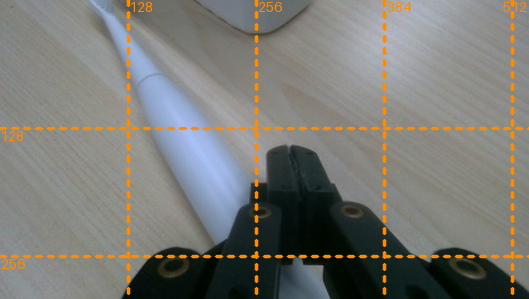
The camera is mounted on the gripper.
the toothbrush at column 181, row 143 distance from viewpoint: 11.1 cm
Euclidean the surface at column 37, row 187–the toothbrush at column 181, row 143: 7.2 cm
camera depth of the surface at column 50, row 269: 10.9 cm
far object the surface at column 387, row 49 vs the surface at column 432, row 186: The surface at column 387, row 49
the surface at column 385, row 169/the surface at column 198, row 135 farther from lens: The surface at column 385, row 169
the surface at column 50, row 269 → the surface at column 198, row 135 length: 8.2 cm
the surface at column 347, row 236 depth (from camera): 6.2 cm
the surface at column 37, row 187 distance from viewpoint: 12.1 cm
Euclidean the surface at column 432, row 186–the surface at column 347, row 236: 10.0 cm
